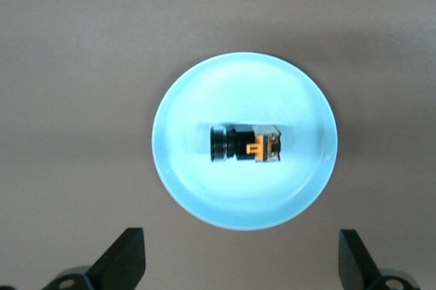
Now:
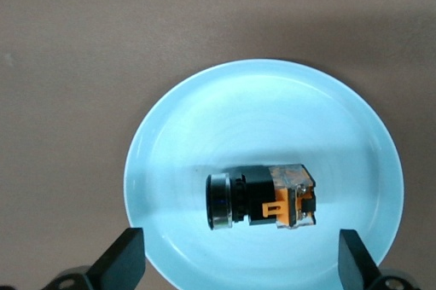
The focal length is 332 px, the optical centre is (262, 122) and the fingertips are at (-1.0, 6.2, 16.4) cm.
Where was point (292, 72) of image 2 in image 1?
[270, 63]
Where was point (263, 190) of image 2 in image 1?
[247, 136]
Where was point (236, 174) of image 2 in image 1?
[230, 127]
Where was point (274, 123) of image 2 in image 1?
[256, 95]
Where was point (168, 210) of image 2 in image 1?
[180, 154]
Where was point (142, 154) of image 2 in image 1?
[165, 114]
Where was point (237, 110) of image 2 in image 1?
[232, 85]
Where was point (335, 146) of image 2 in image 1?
[295, 114]
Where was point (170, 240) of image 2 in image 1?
[181, 176]
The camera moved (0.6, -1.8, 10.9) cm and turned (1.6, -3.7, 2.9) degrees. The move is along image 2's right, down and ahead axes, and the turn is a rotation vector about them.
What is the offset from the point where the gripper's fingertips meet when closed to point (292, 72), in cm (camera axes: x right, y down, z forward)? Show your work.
Same point in image 1: (270, 63)
Lens distortion: small
With the camera's turn undone = (270, 63) rotated by (-1.6, 3.7, -2.9) degrees = (289, 71)
Disparity in x = 289 - 292 = -3 px, too small to triangulate
Estimated depth ≈ 20.1 cm
Right of the camera = (x - centre x) * depth / focal length = (292 - 262) * 20.1 / 332 = 1.8 cm
Down from the camera = (y - centre y) * depth / focal length = (72 - 122) * 20.1 / 332 = -3.0 cm
Offset = (right, down, depth) - fingertips = (1.8, -3.0, 20.1) - (-1.0, 6.2, 16.4) = (2.8, -9.2, 3.7) cm
Would the fingertips close on that exact spot? no
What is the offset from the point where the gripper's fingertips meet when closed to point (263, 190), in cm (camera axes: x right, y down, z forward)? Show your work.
Same point in image 1: (247, 136)
Lens distortion: small
With the camera's turn undone = (247, 136) rotated by (-1.6, 3.7, -2.9) degrees = (269, 145)
Disparity in y = 145 - 190 = -45 px
Pixels from centre = 145 - 122 = 23 px
Depth = (focal length * move down - pixels from centre * move ahead) / disparity = (332 * (-1.8) - 23 * 10.9) / (-45) = (-597.6 - 250.7) / (-45) = -848.3 / (-45) = 18.9 cm
Right of the camera = (x - centre x) * depth / focal length = (263 - 262) * 18.9 / 332 = 0.1 cm
Down from the camera = (y - centre y) * depth / focal length = (190 - 122) * 18.9 / 332 = 3.9 cm
Offset = (right, down, depth) - fingertips = (0.1, 3.9, 18.9) - (-1.0, 6.2, 16.4) = (1.1, -2.3, 2.5) cm
Would the fingertips close on that exact spot? no
